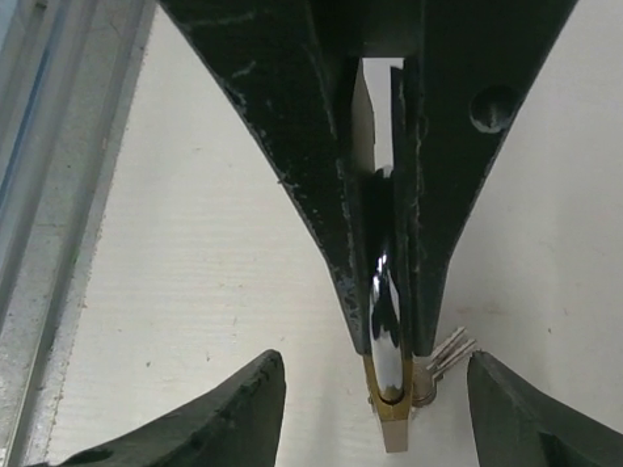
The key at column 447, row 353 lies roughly 9.2 cm from the fingertips.
